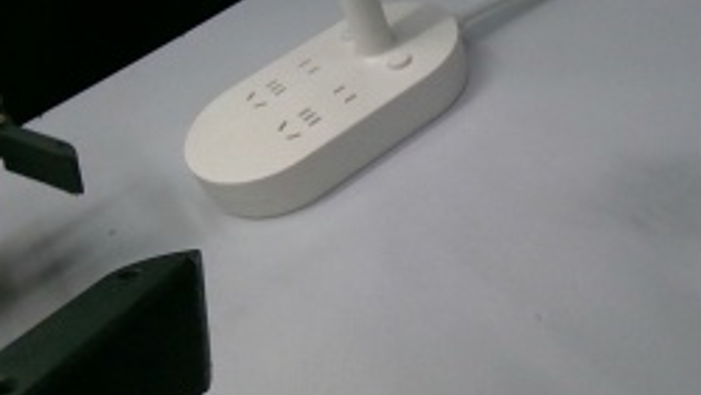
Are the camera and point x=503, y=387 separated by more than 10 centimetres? Yes
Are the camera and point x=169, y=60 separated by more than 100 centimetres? No
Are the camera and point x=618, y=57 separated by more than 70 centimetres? No
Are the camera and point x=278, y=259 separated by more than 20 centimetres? Yes
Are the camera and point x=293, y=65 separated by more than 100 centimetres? No
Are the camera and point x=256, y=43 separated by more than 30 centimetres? Yes
